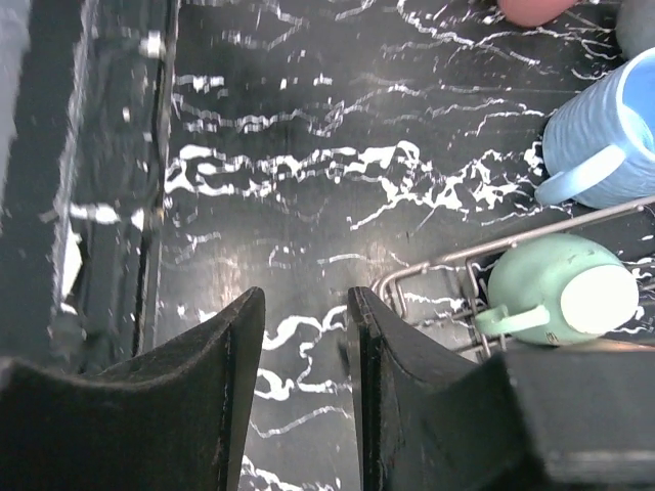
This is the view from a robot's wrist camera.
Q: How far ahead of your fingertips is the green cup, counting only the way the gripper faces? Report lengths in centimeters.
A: 5.7 centimetres
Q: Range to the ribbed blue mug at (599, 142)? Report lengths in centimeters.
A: 28.3 centimetres
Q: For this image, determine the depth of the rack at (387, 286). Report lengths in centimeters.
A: 32.9 centimetres
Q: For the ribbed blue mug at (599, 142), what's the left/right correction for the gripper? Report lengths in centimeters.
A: right: 20.3 centimetres
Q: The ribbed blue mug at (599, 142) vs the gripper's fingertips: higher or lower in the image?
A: higher
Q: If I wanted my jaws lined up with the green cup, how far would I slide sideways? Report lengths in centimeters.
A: right: 15.7 centimetres
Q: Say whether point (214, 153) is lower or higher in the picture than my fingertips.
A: higher
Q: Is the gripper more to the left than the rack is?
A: yep
